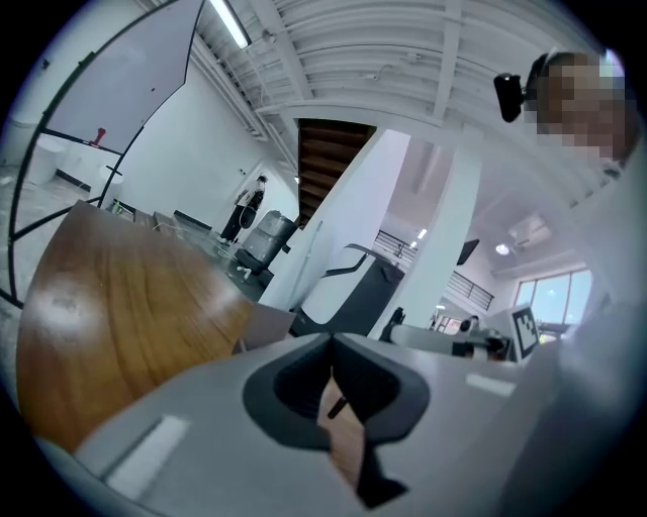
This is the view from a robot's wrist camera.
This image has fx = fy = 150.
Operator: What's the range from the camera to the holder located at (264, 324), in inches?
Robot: Roughly 8.6 in.
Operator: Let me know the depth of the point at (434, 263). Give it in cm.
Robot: Roughly 72.7 cm.
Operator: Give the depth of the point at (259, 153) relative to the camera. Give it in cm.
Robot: Roughly 286.3 cm.
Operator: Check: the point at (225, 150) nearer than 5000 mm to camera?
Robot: Yep.
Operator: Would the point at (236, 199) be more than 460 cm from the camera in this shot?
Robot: Nope.
